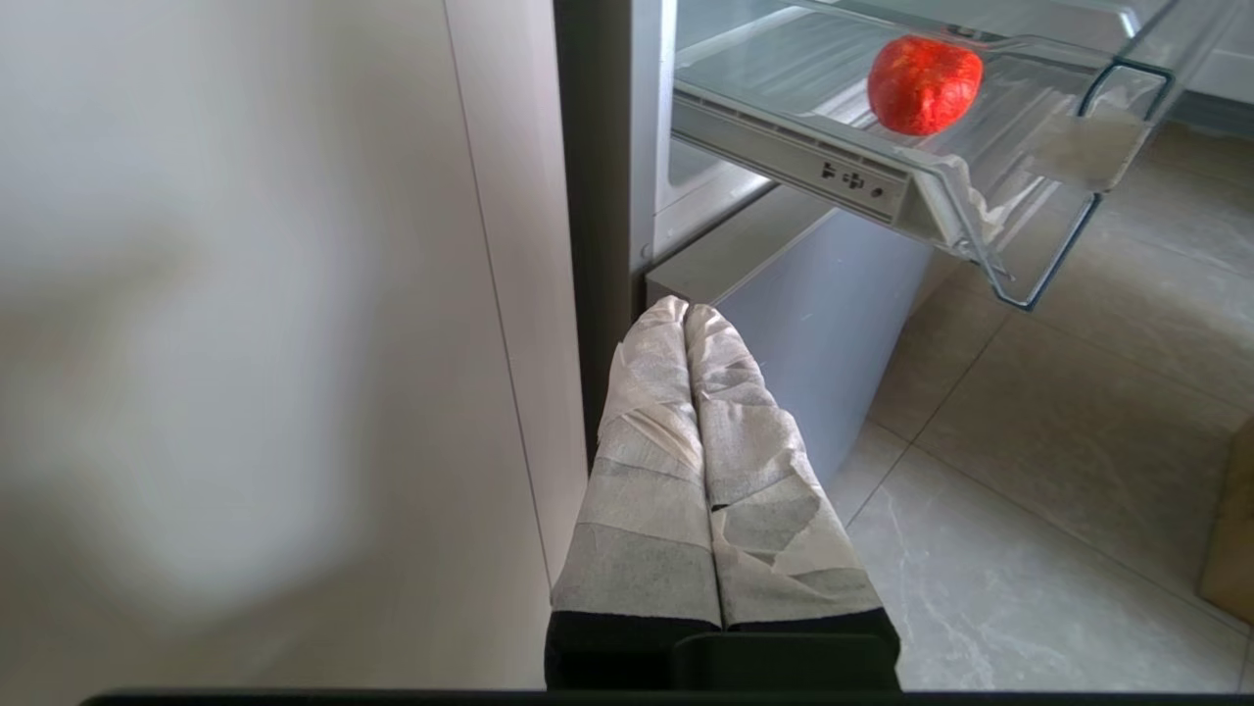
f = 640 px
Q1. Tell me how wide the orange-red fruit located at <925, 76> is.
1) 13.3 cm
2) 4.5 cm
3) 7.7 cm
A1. 3) 7.7 cm

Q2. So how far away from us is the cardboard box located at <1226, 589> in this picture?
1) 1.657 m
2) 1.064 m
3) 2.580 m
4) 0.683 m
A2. 2) 1.064 m

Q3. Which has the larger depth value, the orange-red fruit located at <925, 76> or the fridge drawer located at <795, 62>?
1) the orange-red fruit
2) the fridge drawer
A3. 2) the fridge drawer

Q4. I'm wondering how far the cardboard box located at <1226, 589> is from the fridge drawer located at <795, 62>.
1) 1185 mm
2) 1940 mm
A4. 1) 1185 mm

